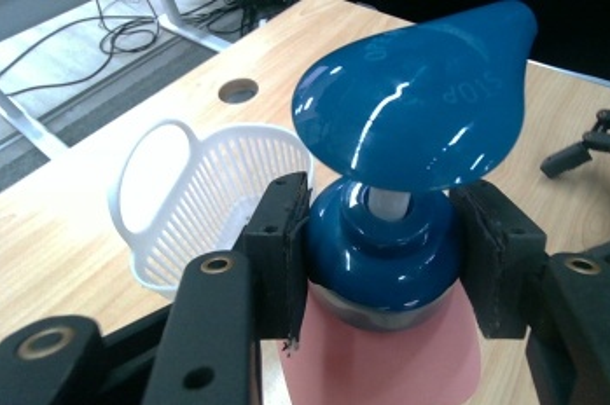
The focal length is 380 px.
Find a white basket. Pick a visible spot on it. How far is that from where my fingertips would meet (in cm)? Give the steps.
Where the fingertips would meet: at (388, 216), depth ≈ 11.2 cm
White basket: at (250, 152), depth ≈ 30.3 cm
Forward = object depth - fingertip depth = 30.3 - 11.2 = 19.1 cm
Right of the fingertips ≈ -9.3 cm
Down from the fingertips ≈ -4.8 cm
Distance = √(forward² + right² + down²) = √(19.1² + (-9.3)² + (-4.8)²) = 21.8 cm
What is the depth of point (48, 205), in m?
0.375
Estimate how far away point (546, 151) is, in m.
0.387
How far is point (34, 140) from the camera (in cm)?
134.1
